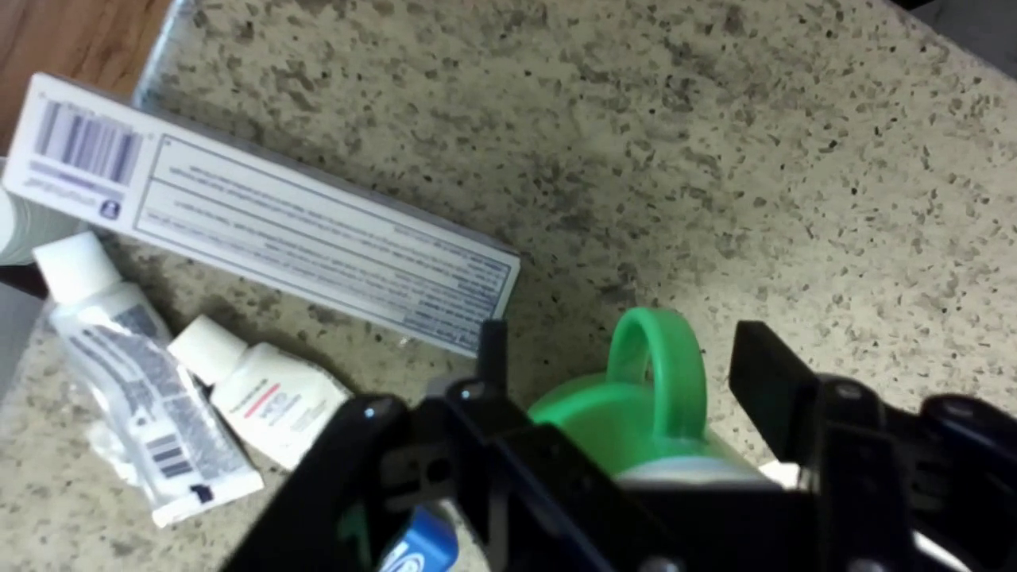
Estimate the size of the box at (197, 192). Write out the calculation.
Physical size ~ 13.9 cm
Edges: (17, 128), (506, 302)
Apparent size = sqrt((506 - 17)**2 + (302 - 128)**2) = 519 px
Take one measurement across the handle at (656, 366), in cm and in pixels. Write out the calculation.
Physical size ~ 3.4 cm
Edges: (656, 309), (656, 435)
Apparent size = 435 - 309 = 126 px
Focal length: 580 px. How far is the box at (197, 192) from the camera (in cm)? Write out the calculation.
Depth = focal length * physical size / apparent size = 580 * 13.9 / 519 = 15.5 cm
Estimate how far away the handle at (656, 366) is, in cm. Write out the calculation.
Depth = focal length * physical size / apparent size = 580 * 3.4 / 126 = 15.7 cm
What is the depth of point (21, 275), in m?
0.839
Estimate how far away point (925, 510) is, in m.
0.116
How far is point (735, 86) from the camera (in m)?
0.203
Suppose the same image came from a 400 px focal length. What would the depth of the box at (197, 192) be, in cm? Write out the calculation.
Depth = focal length * physical size / apparent size = 400 * 13.9 / 519 = 10.7 cm
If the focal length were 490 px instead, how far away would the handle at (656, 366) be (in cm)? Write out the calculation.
Depth = focal length * physical size / apparent size = 490 * 3.4 / 126 = 13.2 cm
